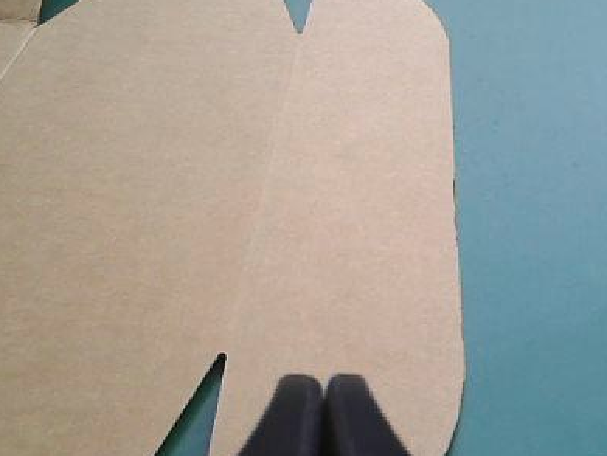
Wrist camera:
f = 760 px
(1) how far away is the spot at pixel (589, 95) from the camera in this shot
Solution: 18 inches
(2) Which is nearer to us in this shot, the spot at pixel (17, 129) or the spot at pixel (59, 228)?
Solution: the spot at pixel (59, 228)
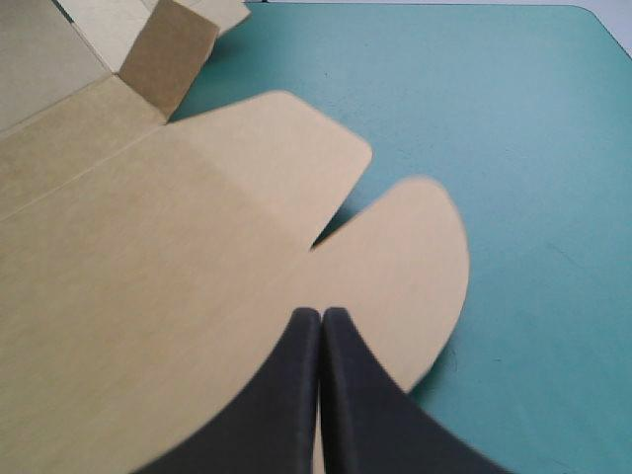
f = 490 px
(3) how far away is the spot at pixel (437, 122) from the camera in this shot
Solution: 19 inches
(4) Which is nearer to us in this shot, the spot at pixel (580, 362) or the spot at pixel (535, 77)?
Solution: the spot at pixel (580, 362)
